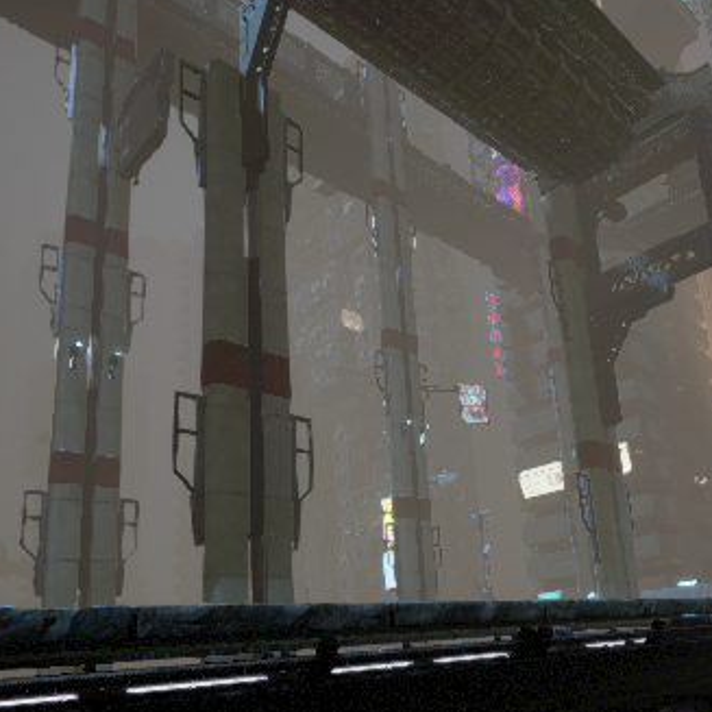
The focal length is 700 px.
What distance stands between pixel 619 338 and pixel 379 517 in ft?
168

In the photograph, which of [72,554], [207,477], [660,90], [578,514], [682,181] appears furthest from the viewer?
[578,514]

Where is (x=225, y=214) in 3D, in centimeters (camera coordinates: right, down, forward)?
(-311, -330, 1848)

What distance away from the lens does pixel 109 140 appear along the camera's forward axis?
3046 cm

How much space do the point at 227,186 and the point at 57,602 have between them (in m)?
14.0

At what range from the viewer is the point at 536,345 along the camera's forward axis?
5987cm

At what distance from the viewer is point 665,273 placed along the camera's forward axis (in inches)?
1040

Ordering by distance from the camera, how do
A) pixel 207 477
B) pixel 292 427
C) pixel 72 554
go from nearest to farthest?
1. pixel 207 477
2. pixel 292 427
3. pixel 72 554

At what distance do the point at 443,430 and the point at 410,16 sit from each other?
6170cm

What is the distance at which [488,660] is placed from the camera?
473 cm

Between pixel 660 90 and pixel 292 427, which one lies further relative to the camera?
pixel 660 90

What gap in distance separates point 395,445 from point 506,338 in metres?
31.2

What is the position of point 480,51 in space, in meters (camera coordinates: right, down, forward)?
(3.63, -8.35, 20.95)

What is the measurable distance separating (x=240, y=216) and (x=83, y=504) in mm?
11766

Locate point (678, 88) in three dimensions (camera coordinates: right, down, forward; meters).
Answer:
(13.09, -10.54, 28.83)

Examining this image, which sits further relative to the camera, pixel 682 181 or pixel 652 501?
pixel 652 501

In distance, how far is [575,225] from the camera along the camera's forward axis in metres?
30.7

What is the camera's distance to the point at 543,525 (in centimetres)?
5451

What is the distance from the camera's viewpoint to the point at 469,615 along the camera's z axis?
353 centimetres

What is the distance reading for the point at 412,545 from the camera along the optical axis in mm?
32604

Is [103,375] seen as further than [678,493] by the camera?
No

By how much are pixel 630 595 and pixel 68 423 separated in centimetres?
2099

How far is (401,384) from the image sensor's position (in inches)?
1421
